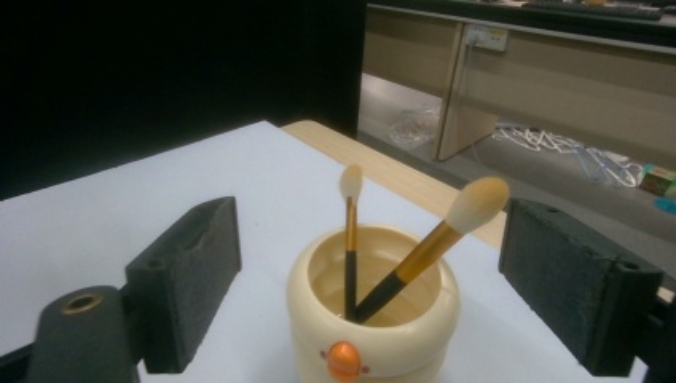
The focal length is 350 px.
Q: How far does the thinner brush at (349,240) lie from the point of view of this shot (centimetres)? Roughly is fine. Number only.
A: 23
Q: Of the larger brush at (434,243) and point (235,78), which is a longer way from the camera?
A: point (235,78)
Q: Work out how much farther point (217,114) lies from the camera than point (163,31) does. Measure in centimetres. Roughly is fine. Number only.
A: 17
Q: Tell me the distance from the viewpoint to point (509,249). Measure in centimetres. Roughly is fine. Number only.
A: 10
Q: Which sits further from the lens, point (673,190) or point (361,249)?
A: point (673,190)
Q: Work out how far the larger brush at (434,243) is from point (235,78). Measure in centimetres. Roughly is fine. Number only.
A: 79
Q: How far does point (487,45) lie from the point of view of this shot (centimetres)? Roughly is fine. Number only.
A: 168
